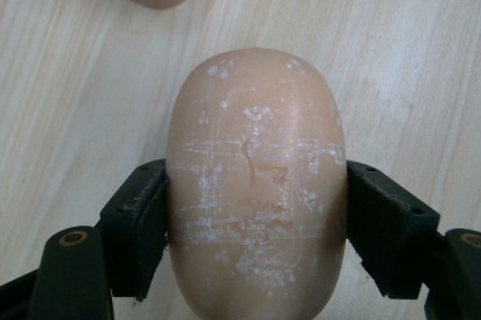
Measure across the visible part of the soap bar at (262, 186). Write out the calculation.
Actual size ~ 5.1 cm
Endpoints: (169, 186), (346, 186)
Apparent size = 346 - 169 = 177 px
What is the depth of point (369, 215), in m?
0.080
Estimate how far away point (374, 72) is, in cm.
14.7
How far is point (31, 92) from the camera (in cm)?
14.9
